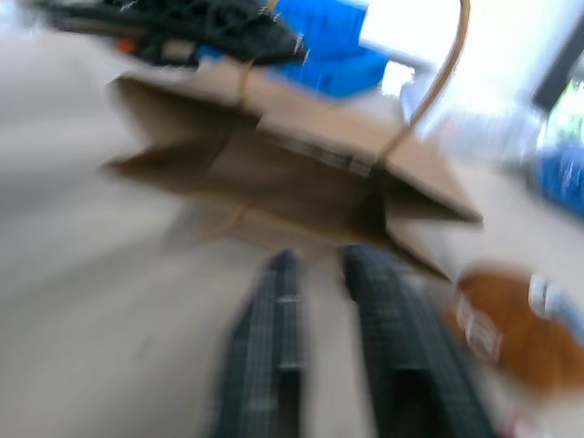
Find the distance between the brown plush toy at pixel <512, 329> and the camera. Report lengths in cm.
20.5 cm
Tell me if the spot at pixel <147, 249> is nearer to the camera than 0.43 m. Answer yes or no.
Yes
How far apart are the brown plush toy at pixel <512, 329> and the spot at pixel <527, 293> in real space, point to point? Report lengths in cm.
2.5 cm
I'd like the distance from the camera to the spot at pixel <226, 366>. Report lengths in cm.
6.1 cm
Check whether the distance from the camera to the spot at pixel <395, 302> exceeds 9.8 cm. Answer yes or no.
No
